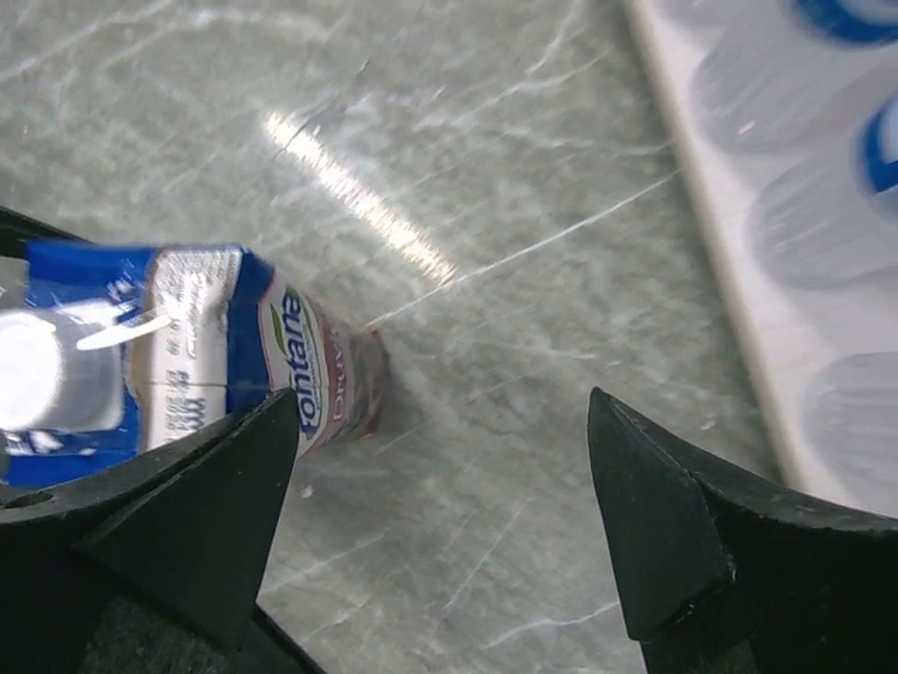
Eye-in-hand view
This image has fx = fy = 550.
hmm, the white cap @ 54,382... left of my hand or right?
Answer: left
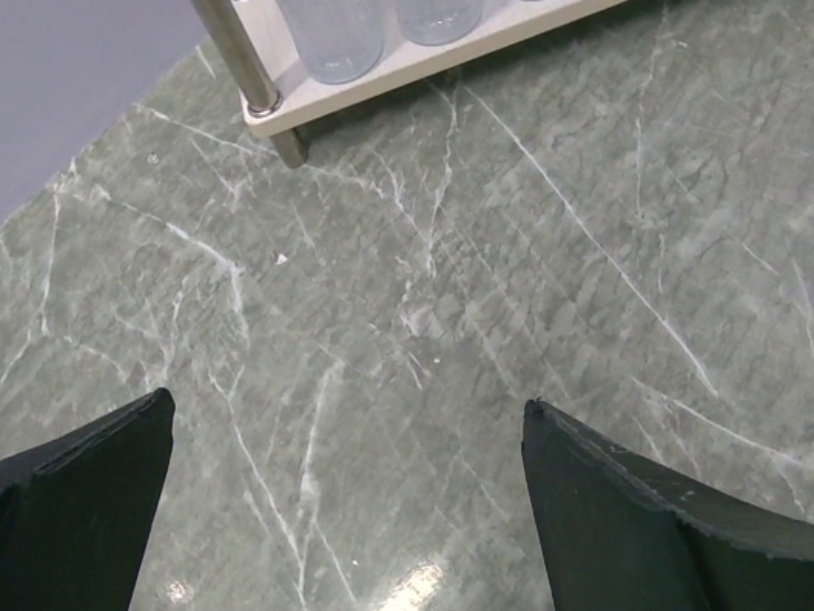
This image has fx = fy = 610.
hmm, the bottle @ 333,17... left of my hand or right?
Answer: left
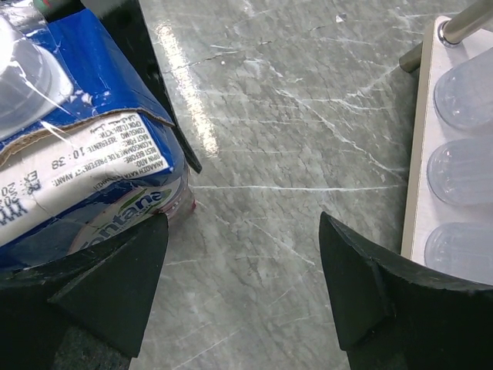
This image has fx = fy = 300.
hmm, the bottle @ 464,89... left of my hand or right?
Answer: right
